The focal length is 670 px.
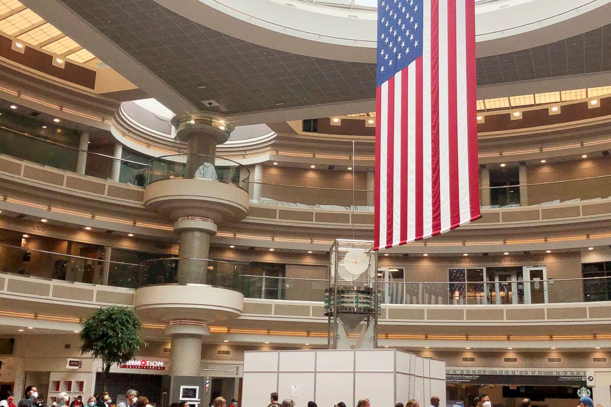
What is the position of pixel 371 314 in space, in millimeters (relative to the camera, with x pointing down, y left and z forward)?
(2917, -1741, 17366)

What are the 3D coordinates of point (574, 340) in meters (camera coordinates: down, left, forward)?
(5.40, -10.63, 25.84)

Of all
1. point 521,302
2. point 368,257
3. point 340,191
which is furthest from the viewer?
point 340,191

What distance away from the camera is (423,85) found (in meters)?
12.7

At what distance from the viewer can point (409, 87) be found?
1324 centimetres

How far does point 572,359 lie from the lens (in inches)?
1034

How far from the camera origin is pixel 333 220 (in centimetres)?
3002

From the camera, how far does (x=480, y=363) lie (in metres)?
27.5

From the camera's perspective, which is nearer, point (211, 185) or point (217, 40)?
point (217, 40)

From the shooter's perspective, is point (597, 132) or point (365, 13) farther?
point (597, 132)

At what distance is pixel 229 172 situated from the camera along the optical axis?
88.8ft

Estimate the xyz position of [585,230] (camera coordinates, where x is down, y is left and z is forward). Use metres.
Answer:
(1.13, -11.83, 27.86)

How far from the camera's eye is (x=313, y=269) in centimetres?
3091

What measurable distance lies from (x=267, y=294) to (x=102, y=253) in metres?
7.55

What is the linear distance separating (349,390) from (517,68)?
37.5 ft

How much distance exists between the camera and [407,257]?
3112 cm

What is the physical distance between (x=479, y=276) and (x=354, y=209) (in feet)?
21.4

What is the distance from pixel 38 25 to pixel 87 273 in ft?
32.5

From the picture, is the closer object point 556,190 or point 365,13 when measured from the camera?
point 365,13

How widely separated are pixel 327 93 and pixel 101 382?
14.1 meters

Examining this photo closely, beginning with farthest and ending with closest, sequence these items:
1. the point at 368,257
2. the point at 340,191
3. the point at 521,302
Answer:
the point at 340,191 → the point at 521,302 → the point at 368,257

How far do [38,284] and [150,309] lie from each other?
3.88m

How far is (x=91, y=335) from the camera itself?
2052cm
